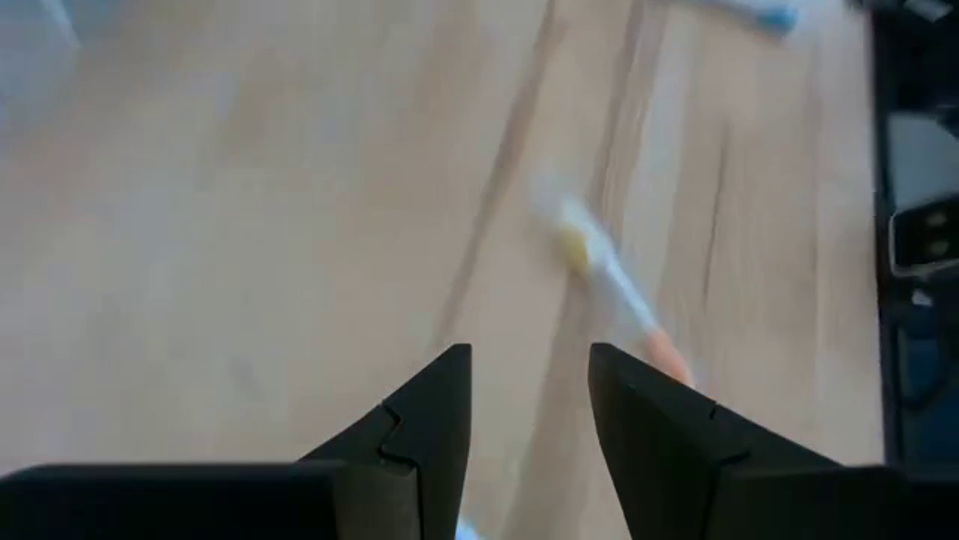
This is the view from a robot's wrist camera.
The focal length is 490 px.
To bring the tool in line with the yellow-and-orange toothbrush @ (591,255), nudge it right.
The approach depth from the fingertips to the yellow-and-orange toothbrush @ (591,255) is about 12.2 centimetres.
